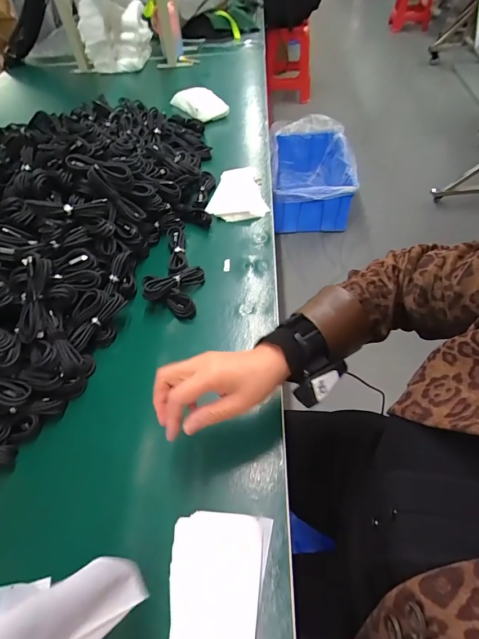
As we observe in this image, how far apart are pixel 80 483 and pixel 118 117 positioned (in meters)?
0.744

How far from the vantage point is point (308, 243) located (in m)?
1.689

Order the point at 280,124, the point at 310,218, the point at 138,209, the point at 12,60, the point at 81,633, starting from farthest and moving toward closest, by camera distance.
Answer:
the point at 280,124
the point at 310,218
the point at 12,60
the point at 138,209
the point at 81,633

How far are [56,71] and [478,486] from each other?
1.645 metres

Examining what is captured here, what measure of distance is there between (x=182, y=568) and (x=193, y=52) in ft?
5.106

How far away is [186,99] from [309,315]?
864 mm

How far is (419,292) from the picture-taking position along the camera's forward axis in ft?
1.157

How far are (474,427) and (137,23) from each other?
4.629 ft

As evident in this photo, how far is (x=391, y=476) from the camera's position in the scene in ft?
0.875

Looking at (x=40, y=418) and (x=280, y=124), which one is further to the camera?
(x=280, y=124)

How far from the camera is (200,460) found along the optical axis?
1.614 feet

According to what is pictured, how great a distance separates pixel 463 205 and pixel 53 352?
6.523 feet

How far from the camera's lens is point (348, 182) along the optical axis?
1570 mm

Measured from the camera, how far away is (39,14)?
1.219 meters

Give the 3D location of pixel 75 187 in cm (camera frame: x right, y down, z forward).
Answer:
(-28.0, -22.5, 56.9)

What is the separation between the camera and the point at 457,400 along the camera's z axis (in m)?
0.258

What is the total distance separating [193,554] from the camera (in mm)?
345

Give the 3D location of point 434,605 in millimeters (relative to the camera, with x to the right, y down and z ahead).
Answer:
(115, 169, 197)

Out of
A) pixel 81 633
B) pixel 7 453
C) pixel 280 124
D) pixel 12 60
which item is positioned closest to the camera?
pixel 81 633

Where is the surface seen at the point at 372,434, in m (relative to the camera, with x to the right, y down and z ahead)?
(0.186, 0.160, 0.467)

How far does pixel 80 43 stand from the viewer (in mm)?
1105

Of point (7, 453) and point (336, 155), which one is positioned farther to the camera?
point (336, 155)

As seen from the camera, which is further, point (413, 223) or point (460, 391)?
point (413, 223)
